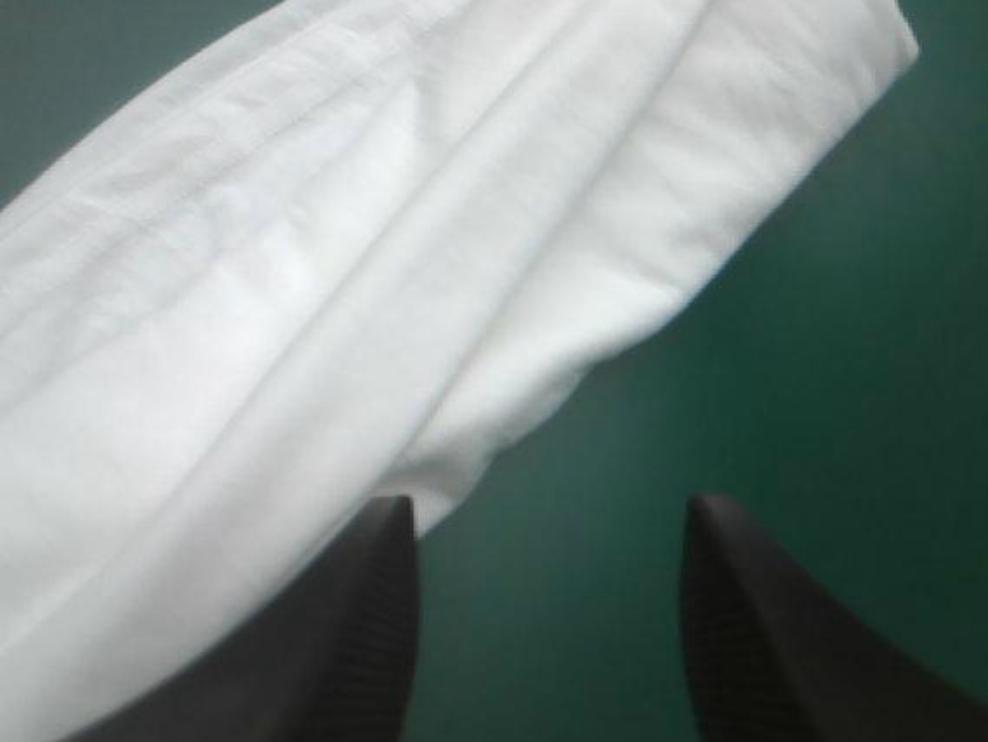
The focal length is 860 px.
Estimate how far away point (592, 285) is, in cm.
26.6
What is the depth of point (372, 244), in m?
0.240
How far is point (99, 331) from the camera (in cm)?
22.4
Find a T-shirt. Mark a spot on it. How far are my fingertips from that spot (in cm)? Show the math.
Where the fingertips would meet: pixel (560, 556), depth ≈ 12.0 cm
T-shirt: pixel (349, 237), depth ≈ 24.9 cm
Ahead = object depth - fingertip depth = 24.9 - 12.0 = 12.9 cm
Right of the fingertips ≈ -5.9 cm
Down from the fingertips ≈ -5.9 cm
Straight-line distance = √(ahead² + right² + down²) = √(12.9² + (-5.9)² + (-5.9)²) = 15.4 cm
